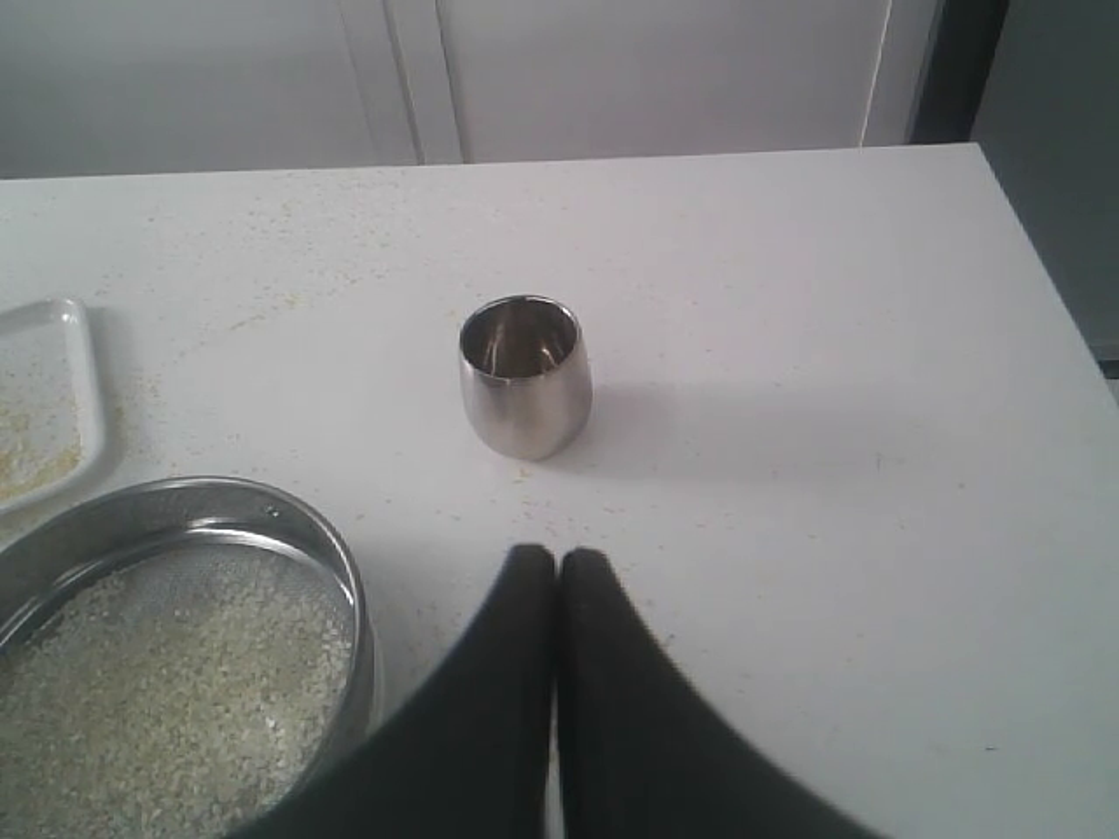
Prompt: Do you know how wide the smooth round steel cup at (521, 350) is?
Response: 7.0 cm

